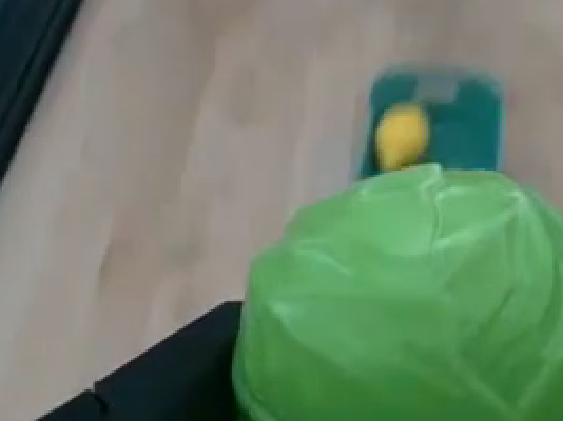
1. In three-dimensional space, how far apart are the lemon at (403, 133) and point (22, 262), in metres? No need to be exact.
0.31 metres
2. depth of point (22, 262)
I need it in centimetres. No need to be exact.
56 centimetres
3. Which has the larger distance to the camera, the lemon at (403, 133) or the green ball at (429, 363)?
The lemon
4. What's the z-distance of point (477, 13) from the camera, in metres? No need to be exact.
0.64 metres
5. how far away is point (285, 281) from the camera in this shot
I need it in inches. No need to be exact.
3 inches
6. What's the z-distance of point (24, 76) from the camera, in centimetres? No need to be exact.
66 centimetres
